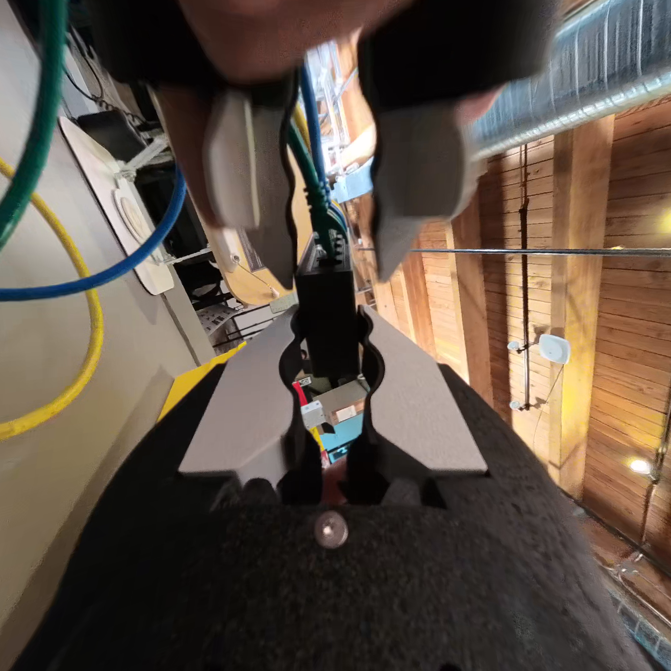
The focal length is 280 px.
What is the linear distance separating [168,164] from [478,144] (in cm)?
201.2

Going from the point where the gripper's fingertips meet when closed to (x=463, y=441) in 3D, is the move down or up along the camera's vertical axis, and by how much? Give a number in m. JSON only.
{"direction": "down", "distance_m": 0.041}

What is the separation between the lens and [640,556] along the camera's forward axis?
2.749 meters

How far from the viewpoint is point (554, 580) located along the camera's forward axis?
0.047 meters

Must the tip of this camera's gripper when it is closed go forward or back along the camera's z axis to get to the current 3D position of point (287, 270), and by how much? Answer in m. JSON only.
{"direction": "back", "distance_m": 0.031}

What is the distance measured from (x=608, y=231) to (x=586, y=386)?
4.717 feet

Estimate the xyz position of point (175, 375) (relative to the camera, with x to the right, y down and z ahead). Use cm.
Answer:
(-21.9, 5.4, 38.6)

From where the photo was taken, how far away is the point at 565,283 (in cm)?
225.6

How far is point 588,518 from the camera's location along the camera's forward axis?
3.209m

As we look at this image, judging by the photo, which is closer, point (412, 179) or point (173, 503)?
point (173, 503)

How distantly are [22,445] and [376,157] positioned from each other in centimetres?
22.1

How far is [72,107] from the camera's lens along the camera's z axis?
385mm

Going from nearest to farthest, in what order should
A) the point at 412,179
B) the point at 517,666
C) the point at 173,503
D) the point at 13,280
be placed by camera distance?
the point at 517,666
the point at 173,503
the point at 412,179
the point at 13,280

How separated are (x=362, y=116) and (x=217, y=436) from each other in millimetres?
5843

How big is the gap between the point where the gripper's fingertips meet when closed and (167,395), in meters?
0.287

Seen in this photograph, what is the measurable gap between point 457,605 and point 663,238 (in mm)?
2987

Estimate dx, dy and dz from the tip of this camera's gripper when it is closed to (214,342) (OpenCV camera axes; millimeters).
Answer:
(-1763, 114, 3936)

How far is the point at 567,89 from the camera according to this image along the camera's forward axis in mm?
1416

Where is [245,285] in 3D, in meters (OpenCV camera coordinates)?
(-0.136, -0.075, 0.424)

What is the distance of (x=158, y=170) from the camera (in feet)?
4.846

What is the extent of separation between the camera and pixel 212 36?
2.17 inches

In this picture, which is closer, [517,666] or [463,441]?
[517,666]

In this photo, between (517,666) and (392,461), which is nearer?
(517,666)

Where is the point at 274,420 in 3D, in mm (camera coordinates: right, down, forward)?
(-16, 23, 74)

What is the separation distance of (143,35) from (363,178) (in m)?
4.149

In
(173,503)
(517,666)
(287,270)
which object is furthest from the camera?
(287,270)

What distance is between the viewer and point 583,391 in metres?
2.723
